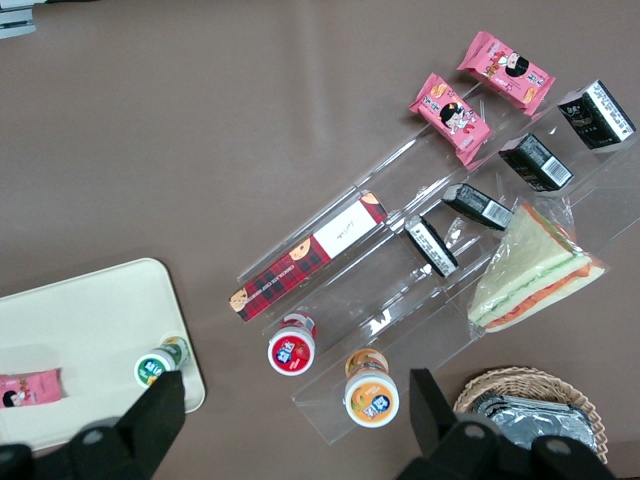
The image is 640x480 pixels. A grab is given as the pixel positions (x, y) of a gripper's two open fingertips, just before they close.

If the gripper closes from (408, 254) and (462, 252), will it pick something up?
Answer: No

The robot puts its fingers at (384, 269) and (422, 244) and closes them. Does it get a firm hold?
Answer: No

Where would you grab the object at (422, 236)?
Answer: [[410, 257], [444, 232]]

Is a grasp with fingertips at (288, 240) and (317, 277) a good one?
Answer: Yes

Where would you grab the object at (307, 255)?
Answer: [[293, 236], [322, 274]]

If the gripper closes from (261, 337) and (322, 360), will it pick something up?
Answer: Yes

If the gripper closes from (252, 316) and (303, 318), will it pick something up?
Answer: No

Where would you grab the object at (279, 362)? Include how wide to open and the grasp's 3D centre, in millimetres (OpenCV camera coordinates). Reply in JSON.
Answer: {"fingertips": [[264, 333], [322, 354]], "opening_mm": 77, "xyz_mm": [-38, 129, 480]}

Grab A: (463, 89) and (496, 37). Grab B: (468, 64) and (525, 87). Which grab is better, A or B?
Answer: A

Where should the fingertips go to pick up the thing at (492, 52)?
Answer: [[479, 102], [514, 48]]

